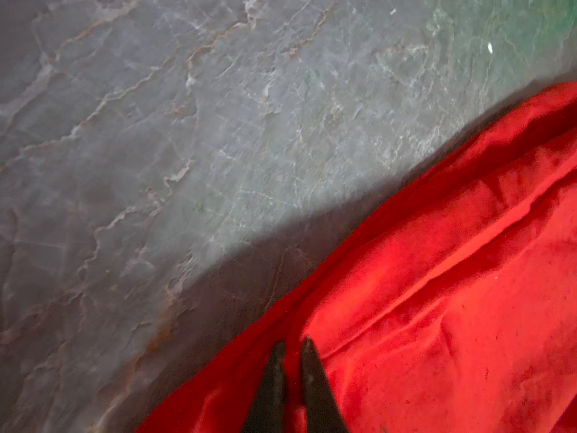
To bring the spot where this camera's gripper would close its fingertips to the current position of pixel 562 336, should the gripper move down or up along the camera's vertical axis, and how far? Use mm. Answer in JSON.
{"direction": "down", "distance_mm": 33}

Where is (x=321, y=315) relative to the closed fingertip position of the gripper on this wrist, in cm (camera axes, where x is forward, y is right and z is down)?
(1.6, 1.4, -0.8)

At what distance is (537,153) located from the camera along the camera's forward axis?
0.548 feet

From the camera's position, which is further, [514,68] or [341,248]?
[514,68]

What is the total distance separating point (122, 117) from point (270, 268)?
0.314 feet

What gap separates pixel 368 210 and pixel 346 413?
10.4 cm

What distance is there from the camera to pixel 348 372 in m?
0.126

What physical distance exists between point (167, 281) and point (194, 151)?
0.193 ft

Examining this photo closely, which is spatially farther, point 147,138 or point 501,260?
point 501,260

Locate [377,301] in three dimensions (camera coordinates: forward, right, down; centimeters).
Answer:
(12.4, 4.6, 4.1)

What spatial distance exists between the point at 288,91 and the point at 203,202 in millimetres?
74

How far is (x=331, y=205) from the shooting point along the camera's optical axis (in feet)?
0.464

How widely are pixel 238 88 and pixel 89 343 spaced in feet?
0.420

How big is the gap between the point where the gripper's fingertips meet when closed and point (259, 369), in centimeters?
2.0

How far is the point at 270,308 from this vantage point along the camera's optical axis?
0.122 metres

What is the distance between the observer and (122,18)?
113mm

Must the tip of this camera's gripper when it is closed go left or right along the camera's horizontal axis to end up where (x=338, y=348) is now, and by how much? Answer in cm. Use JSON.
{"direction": "right", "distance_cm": 2.3}

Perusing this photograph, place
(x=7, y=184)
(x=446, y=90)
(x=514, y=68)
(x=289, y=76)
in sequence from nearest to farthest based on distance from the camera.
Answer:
(x=7, y=184) → (x=289, y=76) → (x=446, y=90) → (x=514, y=68)

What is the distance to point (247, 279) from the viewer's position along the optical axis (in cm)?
12.5

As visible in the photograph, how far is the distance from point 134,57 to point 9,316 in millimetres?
112

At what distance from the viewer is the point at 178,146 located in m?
0.118

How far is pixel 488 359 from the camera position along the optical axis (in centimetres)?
15.5

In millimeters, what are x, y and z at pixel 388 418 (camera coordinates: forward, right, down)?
(133, 55, 104)

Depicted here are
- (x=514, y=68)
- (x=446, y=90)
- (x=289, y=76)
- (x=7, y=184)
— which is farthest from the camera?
(x=514, y=68)

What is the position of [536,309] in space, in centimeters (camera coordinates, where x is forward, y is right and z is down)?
(17.1, 17.9, 6.3)

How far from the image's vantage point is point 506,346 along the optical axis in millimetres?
161

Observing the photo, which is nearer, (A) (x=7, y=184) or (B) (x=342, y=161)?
(A) (x=7, y=184)
